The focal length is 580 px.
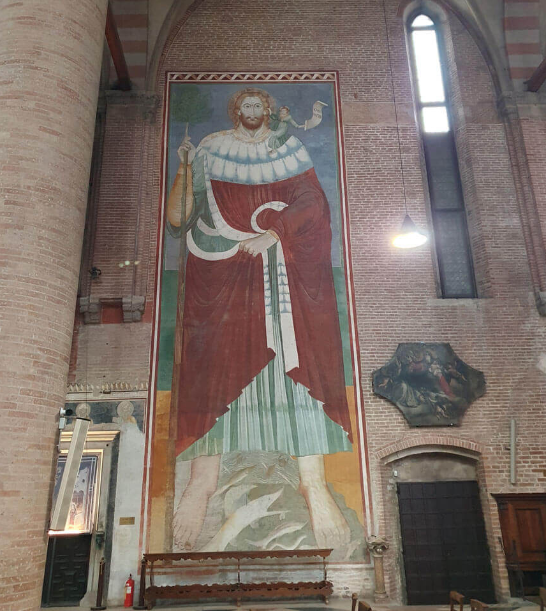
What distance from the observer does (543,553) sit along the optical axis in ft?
29.1

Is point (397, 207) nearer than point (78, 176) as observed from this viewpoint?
No

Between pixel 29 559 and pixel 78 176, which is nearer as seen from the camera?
pixel 29 559

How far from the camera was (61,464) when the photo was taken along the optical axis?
941 centimetres

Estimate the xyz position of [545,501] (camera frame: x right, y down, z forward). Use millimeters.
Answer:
(4295, 3094, 9162)

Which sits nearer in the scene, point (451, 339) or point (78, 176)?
point (78, 176)

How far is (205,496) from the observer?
900 centimetres

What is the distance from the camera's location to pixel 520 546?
891cm

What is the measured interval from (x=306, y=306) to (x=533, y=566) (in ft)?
17.6

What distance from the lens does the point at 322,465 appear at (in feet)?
30.4

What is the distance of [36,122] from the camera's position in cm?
712

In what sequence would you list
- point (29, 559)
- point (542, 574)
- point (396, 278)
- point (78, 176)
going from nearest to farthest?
1. point (29, 559)
2. point (78, 176)
3. point (542, 574)
4. point (396, 278)

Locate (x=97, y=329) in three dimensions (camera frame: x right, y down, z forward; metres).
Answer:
(-3.02, 0.41, 10.02)

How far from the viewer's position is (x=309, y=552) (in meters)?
8.51

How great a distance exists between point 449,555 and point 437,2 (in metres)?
11.2

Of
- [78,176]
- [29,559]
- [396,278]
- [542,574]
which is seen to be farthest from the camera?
[396,278]

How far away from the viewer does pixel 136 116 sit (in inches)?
448

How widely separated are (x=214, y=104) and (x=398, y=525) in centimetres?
856

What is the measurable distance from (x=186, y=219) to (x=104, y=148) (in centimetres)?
215

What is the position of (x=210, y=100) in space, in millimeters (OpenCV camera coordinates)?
(-1267, -4131, 11753)

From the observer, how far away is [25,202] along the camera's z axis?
674cm

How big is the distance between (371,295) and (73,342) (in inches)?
207

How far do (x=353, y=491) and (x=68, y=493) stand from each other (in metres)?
4.45
